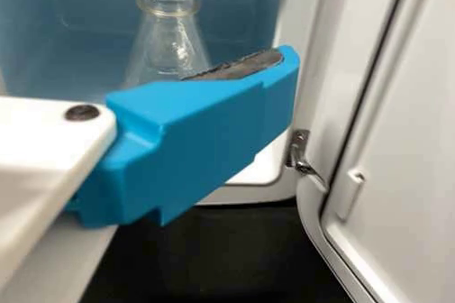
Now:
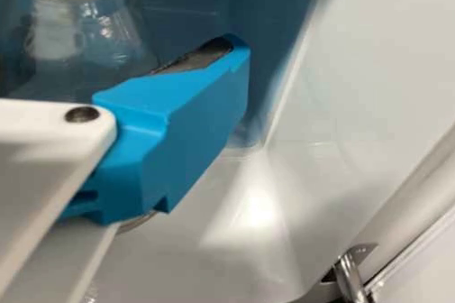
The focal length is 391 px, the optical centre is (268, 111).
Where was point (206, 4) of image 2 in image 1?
[239, 36]
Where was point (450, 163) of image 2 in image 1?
[321, 65]
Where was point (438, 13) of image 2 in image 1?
out of view
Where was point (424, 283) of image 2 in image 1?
[323, 135]
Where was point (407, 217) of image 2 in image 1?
[314, 103]
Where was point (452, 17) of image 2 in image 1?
out of view
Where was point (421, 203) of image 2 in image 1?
[317, 91]
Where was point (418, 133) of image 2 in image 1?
[304, 50]
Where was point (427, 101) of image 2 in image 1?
[306, 35]
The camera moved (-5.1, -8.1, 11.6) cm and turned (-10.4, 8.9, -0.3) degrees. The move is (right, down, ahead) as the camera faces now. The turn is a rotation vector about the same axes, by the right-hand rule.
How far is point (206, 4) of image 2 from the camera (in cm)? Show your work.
In image 1: (239, 36)
Lens distortion: small
With the camera's turn undone = (239, 36) rotated by (10.4, -8.9, 0.3) degrees = (174, -45)
Disparity in y = -45 − 4 = -49 px
Pixels from centre = -45 − 111 = -156 px
Depth = (focal length × move down − pixels from centre × move ahead) / disparity = (391 × (-8.1) − (-156) × 11.6) / (-49) = (-3167.1 − (-1809.6)) / (-49) = -1357.5 / (-49) = 27.7 cm
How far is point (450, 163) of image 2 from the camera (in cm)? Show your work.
In image 1: (321, 65)
Lens distortion: small
With the camera's turn undone = (321, 65) rotated by (10.4, -8.9, 0.3) degrees = (261, -9)
Disparity in x = 261 − 450 = -189 px
Pixels from centre = 261 − 268 = -7 px
Depth = (focal length × move right − pixels from centre × move ahead) / disparity = (391 × (-5.1) − (-7) × 11.6) / (-189) = (-1994.1 − (-81.2)) / (-189) = -1912.9 / (-189) = 10.1 cm
